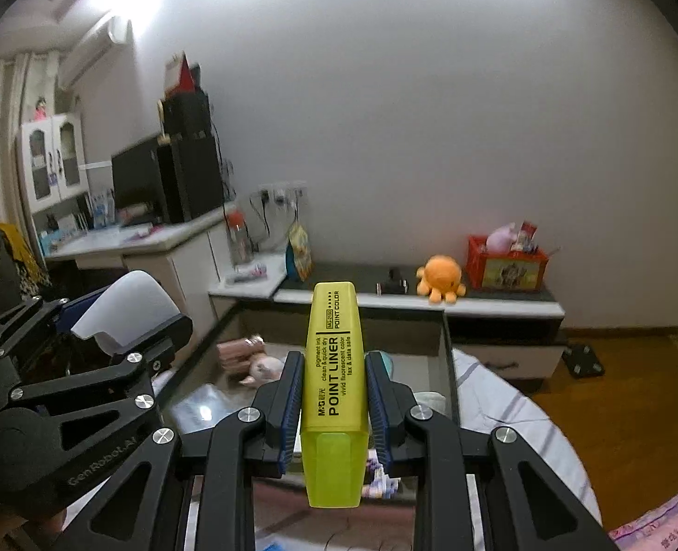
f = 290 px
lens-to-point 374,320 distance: 34.2 centimetres
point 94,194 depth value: 152.4 centimetres
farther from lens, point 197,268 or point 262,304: point 197,268
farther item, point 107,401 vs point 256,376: point 256,376
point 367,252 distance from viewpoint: 129.8 centimetres
